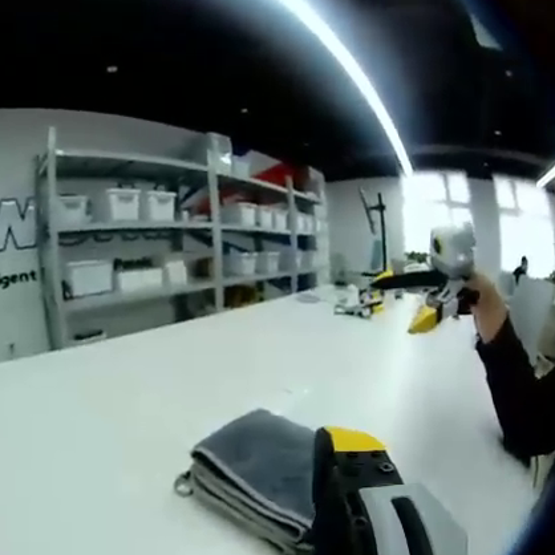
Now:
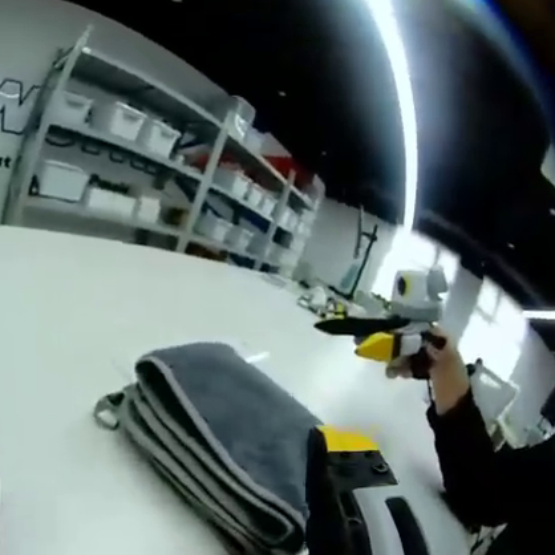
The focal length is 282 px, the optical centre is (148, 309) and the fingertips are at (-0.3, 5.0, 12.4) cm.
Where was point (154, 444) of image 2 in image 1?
[215, 499]
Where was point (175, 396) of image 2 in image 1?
[218, 468]
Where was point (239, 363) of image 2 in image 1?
[270, 420]
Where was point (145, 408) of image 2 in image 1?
[203, 479]
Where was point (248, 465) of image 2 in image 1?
[275, 496]
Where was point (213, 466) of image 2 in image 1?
[251, 503]
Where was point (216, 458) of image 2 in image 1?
[251, 498]
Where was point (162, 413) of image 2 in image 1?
[215, 479]
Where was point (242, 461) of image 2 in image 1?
[270, 495]
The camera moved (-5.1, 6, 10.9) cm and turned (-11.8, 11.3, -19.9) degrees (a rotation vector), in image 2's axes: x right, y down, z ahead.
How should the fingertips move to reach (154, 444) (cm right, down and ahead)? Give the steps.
Same point in image 1: (215, 499)
Lens distortion: significant, but it mostly cancels in the depth
Without the rotation = (215, 499) rotated by (11.8, -11.3, 19.9) degrees = (104, 425)
Shift in x = 104 - 154 = -50 px
Pixels from centre = 104 - 148 = -44 px
Depth = (focal length × move right - pixels from centre × move ahead) / shift = (282 × (-5.1) - (-44) × 10.9) / (-50) = (-1438.2 - (-479.6)) / (-50) = -958.6 / (-50) = 19.2 cm
Right of the camera ≈ 0.5 cm
Down from the camera ≈ 10.0 cm
Offset = (right, down, depth) - fingertips = (0.5, 10.0, 19.2) - (-0.3, 5.0, 12.4) = (0.8, 5.0, 6.8) cm
Is that point where the fingertips would close? no
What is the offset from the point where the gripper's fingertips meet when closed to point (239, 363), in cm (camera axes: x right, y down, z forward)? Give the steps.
Same point in image 1: (270, 420)
Lens distortion: too large to triangulate
Depth by eye ≈ 28.6 cm
Right of the camera ≈ 9.8 cm
Down from the camera ≈ 5.8 cm
Offset = (right, down, depth) - fingertips = (9.8, 5.8, 28.6) - (-0.3, 5.0, 12.4) = (10.1, 0.8, 16.2) cm
Is that point where the fingertips would close? no
